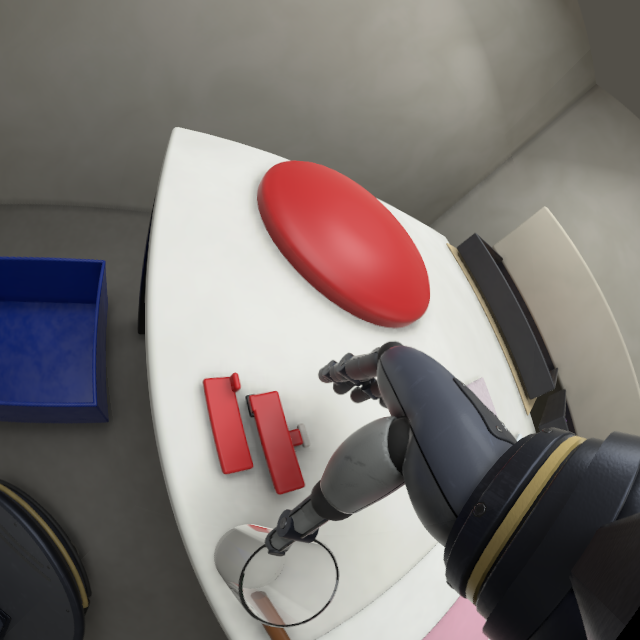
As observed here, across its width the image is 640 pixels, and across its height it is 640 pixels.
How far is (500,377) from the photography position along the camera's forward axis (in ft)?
2.181

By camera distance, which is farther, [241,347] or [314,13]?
[314,13]

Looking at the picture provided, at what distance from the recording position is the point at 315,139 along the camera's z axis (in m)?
1.083

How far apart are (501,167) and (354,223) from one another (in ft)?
5.987

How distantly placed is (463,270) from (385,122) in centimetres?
81.9

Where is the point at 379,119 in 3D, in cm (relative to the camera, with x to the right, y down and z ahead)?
(28.3, -95.5, 104.2)

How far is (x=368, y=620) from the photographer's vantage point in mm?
161

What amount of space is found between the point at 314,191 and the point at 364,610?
1.970 ft

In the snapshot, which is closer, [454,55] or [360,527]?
[360,527]

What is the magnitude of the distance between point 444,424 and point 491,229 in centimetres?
199.1

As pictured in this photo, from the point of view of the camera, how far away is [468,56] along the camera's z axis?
2.344ft

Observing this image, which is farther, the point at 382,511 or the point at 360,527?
the point at 382,511

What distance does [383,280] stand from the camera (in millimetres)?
422

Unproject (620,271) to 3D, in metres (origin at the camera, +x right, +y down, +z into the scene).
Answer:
(1.738, -0.280, 0.873)

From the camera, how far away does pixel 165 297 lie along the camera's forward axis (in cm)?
23.8

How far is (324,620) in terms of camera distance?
0.148 m

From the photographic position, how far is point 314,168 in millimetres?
507

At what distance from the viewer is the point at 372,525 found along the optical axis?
237 millimetres

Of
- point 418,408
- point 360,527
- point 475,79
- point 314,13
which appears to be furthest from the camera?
point 475,79

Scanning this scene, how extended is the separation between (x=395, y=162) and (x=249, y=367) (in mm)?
1491

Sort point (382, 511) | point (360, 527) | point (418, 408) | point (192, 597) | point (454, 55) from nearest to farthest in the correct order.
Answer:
point (418, 408) < point (360, 527) < point (382, 511) < point (192, 597) < point (454, 55)

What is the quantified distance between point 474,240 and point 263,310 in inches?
36.49

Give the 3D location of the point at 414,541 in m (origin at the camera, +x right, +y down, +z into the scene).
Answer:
(0.118, 0.277, 0.250)
